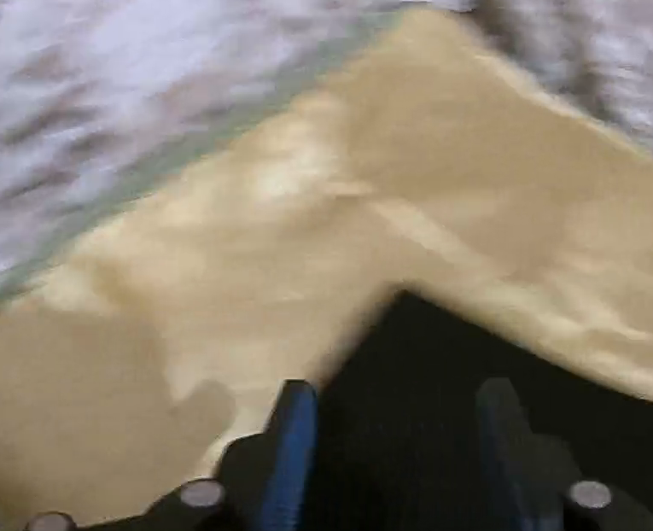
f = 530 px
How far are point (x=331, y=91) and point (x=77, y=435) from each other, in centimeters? 23.7 centimeters
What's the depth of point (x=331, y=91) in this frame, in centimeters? 30.7 centimeters
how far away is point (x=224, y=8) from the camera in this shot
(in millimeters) 241 millimeters
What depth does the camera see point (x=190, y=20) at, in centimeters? 22.7 centimeters
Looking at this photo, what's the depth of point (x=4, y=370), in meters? 0.166 meters
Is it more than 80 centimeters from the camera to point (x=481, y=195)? no
